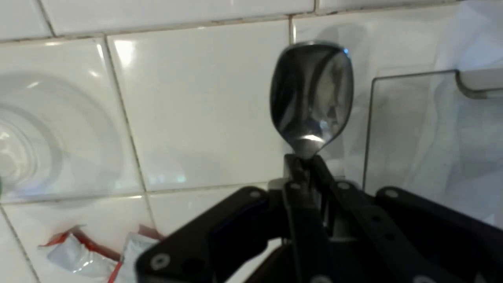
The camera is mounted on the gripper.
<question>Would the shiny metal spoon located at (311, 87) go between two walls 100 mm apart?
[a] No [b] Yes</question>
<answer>b</answer>
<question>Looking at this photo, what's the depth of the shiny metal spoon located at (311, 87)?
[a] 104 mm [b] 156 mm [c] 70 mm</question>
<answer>b</answer>
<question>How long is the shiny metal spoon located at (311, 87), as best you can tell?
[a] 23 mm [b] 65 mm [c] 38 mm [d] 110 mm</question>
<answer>b</answer>
